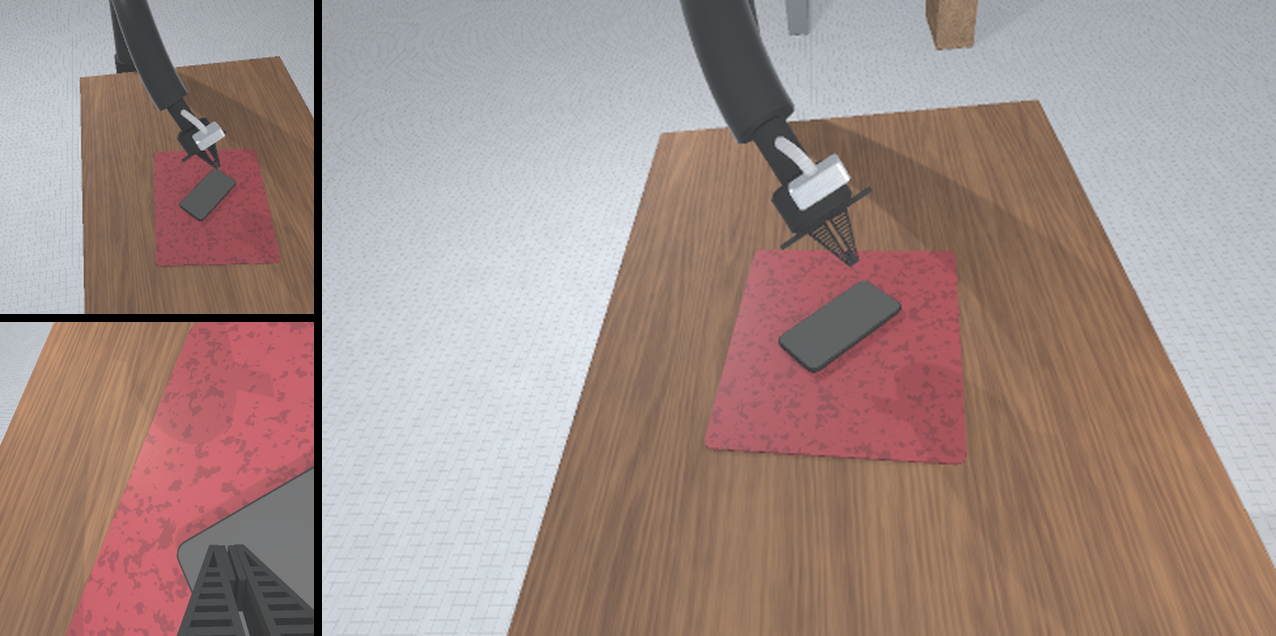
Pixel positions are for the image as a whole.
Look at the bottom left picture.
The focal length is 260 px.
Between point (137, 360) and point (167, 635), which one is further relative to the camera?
point (137, 360)

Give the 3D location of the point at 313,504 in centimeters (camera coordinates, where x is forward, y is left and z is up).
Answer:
(15.4, -9.5, -1.6)

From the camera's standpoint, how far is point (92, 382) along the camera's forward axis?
31.3 cm

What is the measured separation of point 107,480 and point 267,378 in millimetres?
165

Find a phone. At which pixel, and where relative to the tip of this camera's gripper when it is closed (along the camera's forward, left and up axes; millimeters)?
(312, 529), offset (54, -67, 0)

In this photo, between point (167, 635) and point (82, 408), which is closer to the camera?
point (167, 635)

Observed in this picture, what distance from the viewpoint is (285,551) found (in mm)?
154

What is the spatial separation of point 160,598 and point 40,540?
14.3 cm

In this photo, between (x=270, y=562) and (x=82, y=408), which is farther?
(x=82, y=408)

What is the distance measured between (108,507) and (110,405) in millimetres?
112

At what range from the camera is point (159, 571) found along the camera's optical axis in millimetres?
196

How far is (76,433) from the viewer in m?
0.297

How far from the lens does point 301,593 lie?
14.3cm

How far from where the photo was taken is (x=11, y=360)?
2.022 metres

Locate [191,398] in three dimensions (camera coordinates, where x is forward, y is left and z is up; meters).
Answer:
(0.234, -0.031, 0.072)

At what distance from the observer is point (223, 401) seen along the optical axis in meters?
0.218

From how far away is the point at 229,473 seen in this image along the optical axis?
7.68 inches

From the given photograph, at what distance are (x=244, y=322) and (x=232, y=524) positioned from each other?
0.185 metres
